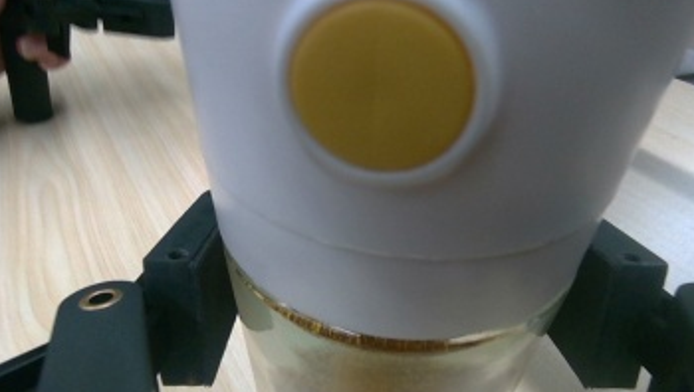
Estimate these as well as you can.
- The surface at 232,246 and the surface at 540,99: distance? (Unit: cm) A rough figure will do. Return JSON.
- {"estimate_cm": 5}
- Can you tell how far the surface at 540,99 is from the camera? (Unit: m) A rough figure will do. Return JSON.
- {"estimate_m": 0.04}
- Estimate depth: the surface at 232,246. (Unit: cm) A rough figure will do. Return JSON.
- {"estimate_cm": 7}
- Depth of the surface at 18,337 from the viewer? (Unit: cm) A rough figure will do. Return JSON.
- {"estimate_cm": 18}
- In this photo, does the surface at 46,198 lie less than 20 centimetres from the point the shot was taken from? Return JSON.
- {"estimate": false}
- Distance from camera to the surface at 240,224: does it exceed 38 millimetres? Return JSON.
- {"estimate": true}
